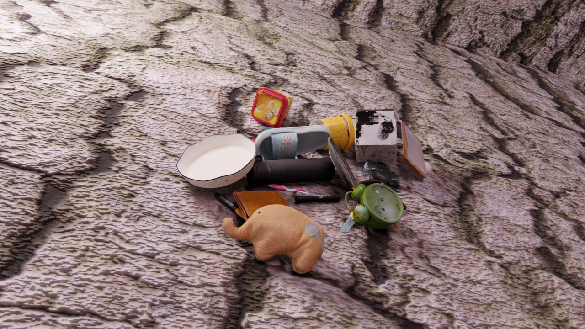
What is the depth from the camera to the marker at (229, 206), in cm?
100.8
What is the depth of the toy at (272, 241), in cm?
92.0
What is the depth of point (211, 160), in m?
1.048
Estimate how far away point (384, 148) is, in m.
1.280
